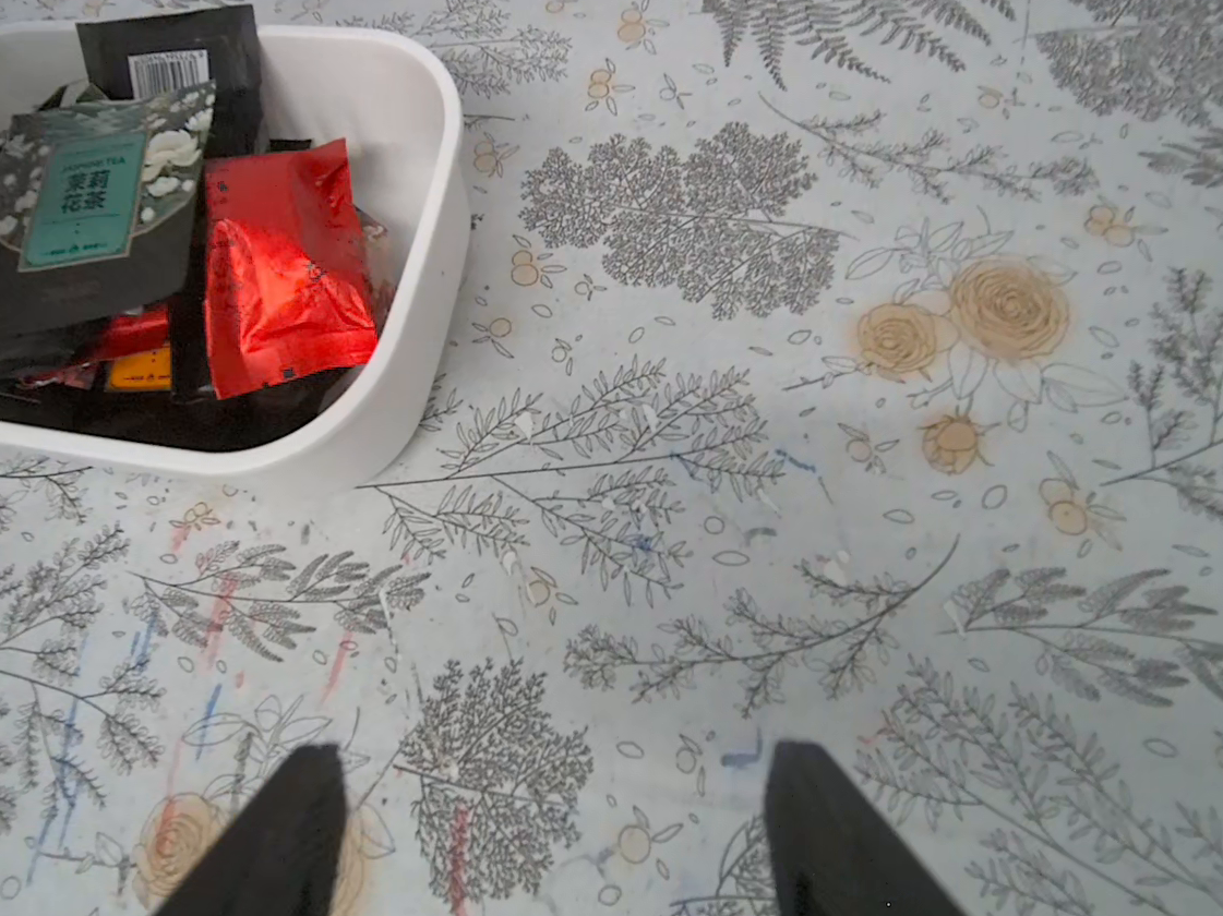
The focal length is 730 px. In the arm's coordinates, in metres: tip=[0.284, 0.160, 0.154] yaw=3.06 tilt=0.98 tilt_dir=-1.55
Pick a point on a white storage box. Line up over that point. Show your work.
White storage box: at (441, 243)
Spot straight below the gripper: (629, 795)
Gap right in the image ≈ -0.052 m
Gap up in the image ≈ 0.148 m
Image right, in the arm's axes = (cos(yaw), sin(yaw)) = (cos(3.06), sin(3.06)) = (-0.997, 0.082)
Image up, in the arm's axes = (-sin(yaw), cos(yaw)) = (-0.082, -0.997)
Move = gap right × image right + gap up × image up = -0.052 × (-0.997, 0.082) + 0.148 × (-0.082, -0.997) = (0.040, -0.152) m
New position = tip + move = (0.284, 0.160) + (0.040, -0.152) = (0.324, 0.008) m
Distance to move = √(0.040² + (-0.152)²) = 0.157 m
Lined up already (within 0.02 m)? 0.157 ≥ 0.02, so no
